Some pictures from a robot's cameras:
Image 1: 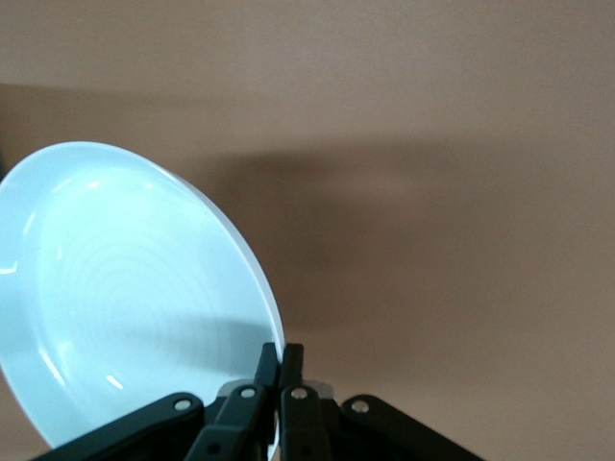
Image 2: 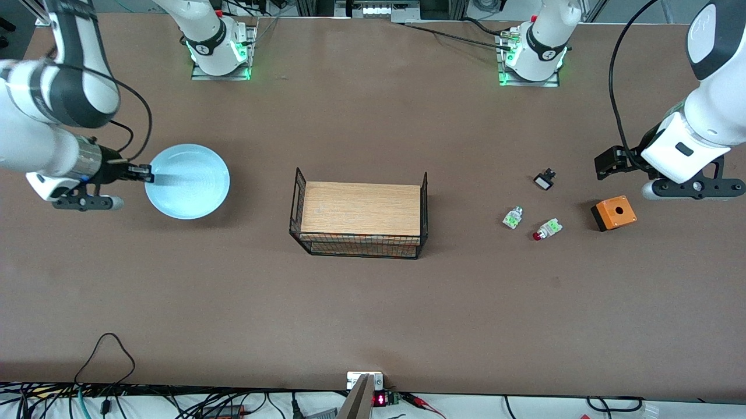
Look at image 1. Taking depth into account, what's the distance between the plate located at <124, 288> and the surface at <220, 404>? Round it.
10 centimeters
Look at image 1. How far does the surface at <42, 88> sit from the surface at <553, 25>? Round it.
47 centimeters
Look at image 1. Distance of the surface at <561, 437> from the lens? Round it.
45 centimeters
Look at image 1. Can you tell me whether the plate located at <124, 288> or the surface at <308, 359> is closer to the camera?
The plate located at <124, 288>
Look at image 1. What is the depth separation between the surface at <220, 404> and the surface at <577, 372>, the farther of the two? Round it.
30 centimeters
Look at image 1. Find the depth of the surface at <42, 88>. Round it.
36 centimeters
